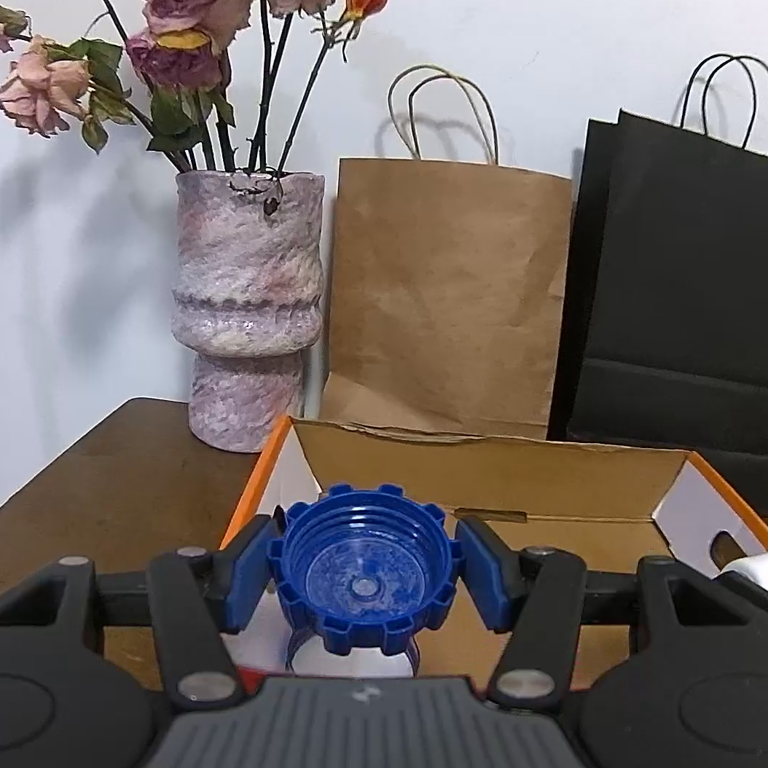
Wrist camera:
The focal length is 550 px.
1. Which would need the smaller protective sleeve, the blue cap at (365, 567) or the vase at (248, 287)?
The blue cap.
2. Counting pixel rows from the top of the image, which of the blue cap at (365, 567) or the vase has the higher row index?
The blue cap.
3. Is the blue cap at (365, 567) less likely than the vase to fit entirely within the robot hand?
No.
4. If someone said the vase is farther from the camera than the blue cap at (365, 567), would they be right or wrong?
Right.
5. If the box drawn around the blue cap at (365, 567) is expanded until it covers the vase too, which vertical edge of the box stays where it was, the right or left one?
Right.
6. If the wrist camera were aimed at the vase, which way should it pan to aim at the blue cap at (365, 567), left or right?
Right.
